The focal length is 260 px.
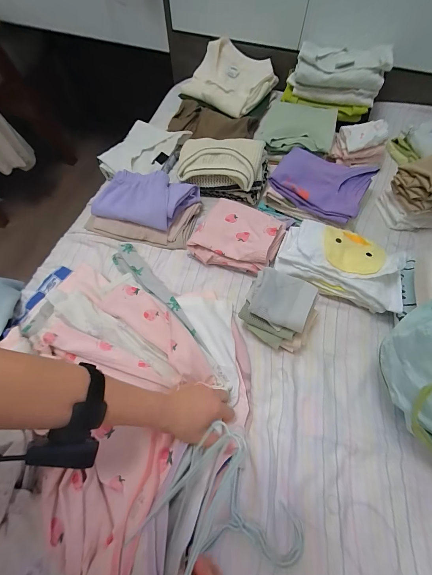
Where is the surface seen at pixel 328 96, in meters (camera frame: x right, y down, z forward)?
(0.300, -0.508, 0.696)

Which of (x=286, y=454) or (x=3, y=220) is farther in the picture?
(x=3, y=220)

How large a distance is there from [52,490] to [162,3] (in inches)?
47.04

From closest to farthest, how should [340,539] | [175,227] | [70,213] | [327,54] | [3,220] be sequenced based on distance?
1. [340,539]
2. [175,227]
3. [327,54]
4. [3,220]
5. [70,213]

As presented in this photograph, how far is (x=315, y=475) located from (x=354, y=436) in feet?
0.288

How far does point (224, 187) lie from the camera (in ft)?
2.084

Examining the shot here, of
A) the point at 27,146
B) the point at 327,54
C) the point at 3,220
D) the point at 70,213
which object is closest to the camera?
the point at 327,54

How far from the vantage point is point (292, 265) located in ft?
1.650

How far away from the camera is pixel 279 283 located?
1.486 ft

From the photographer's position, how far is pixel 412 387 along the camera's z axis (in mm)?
345

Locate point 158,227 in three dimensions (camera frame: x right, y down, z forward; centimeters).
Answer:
(-12.8, -13.4, 58.2)

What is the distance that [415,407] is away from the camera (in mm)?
338

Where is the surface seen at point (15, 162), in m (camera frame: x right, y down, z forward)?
(-0.855, -0.532, 1.115)

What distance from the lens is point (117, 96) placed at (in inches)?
44.76

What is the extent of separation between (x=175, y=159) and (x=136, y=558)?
0.805m

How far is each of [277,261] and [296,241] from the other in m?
0.056

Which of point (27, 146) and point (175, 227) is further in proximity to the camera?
point (27, 146)

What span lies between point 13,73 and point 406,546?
1818 mm

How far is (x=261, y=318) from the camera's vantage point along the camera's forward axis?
17.44 inches

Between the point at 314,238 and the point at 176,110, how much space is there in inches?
24.86

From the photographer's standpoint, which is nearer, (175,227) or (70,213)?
(175,227)

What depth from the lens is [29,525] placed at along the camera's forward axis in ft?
1.059

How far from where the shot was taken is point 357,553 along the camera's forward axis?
364mm
